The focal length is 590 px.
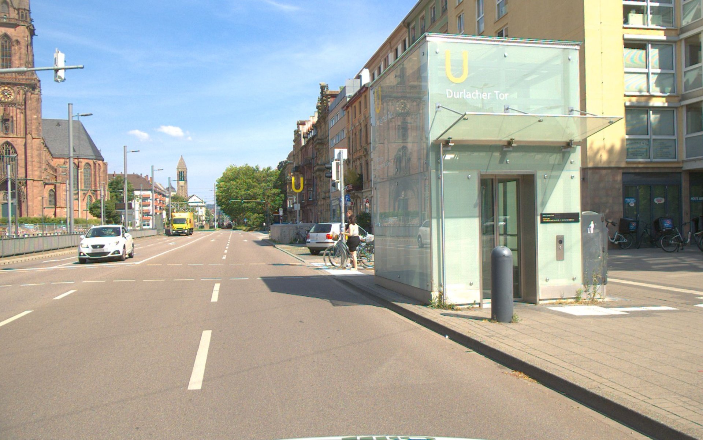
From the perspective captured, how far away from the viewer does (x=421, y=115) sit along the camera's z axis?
394 inches

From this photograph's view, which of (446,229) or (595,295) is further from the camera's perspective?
(595,295)

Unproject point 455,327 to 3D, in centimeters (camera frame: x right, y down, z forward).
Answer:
(129, 138, 777)

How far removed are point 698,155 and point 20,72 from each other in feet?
82.6

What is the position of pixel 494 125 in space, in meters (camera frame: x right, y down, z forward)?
(2.10, -1.32, 9.07)

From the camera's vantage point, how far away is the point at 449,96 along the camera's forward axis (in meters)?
9.63

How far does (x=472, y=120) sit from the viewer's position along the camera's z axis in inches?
347

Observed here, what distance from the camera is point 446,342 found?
24.0ft

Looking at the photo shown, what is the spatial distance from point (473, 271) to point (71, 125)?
118 ft

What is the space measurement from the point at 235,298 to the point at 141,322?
8.83ft

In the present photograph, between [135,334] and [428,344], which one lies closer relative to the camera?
[428,344]

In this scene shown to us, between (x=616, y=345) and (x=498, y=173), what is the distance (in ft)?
12.8

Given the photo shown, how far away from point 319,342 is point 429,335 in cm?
147

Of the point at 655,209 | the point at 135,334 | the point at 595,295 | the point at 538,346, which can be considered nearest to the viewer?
the point at 538,346

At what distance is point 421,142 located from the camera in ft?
32.5

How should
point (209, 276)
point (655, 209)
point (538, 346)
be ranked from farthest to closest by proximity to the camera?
point (655, 209) → point (209, 276) → point (538, 346)

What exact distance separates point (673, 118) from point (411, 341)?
75.5ft

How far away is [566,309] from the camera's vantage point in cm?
930

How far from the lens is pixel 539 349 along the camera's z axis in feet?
20.9

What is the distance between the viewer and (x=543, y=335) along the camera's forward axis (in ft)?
23.7

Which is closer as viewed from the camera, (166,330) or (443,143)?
(166,330)

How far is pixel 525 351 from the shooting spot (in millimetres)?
6273

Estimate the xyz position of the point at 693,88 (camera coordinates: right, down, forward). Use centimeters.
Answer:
(1414, -511, 2485)
